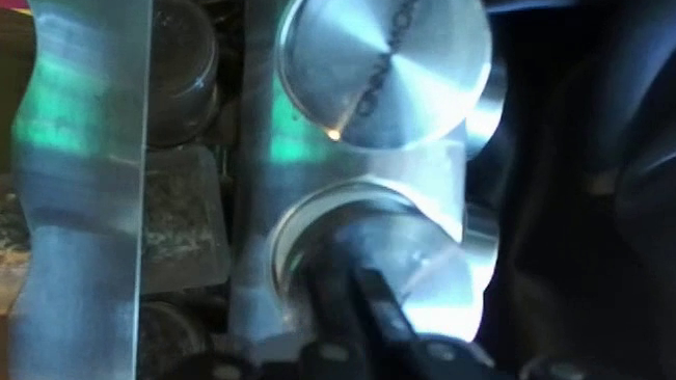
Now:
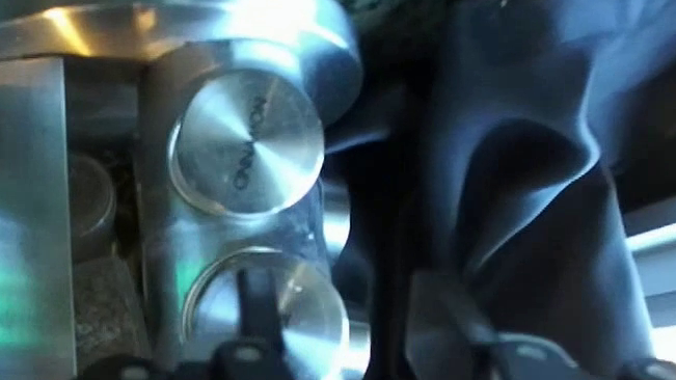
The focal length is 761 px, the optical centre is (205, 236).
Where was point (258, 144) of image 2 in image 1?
[397, 57]
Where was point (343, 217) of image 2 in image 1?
[496, 104]
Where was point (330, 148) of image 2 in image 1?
[493, 8]
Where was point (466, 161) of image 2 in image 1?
[671, 50]
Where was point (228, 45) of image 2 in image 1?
out of view
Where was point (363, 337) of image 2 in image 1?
[485, 253]
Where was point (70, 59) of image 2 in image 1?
out of view
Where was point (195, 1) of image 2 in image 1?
out of view
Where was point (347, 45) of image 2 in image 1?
out of view
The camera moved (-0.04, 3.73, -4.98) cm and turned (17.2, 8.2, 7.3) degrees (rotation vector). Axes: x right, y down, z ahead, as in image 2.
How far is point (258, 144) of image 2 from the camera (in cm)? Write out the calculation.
In image 1: (397, 57)
Lens distortion: small
Without the rotation = (397, 57) rotated by (-17.2, -8.2, -7.3) degrees = (272, 275)
Disparity in y = 275 - 144 = 131 px
Pixels from centre = 275 - 236 = 39 px
Depth = (focal length * move down - pixels from centre * move ahead) / disparity = (761 * 3.73 - 39 * (-4.98)) / 131 = (2838.53 - (-194.22)) / 131 = 3032.75 / 131 = 23.2 cm
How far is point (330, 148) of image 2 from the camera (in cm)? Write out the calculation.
In image 1: (493, 8)
Lens distortion: small
Without the rotation = (493, 8) rotated by (-17.2, -8.2, -7.3) degrees = (349, 222)
Disparity in y = 222 - 148 = 74 px
Pixels from centre = 222 - 236 = -14 px
Depth = (focal length * move down - pixels from centre * move ahead) / disparity = (761 * 3.73 - (-14) * (-4.98)) / 74 = (2838.53 - 69.72) / 74 = 2768.81 / 74 = 37.4 cm
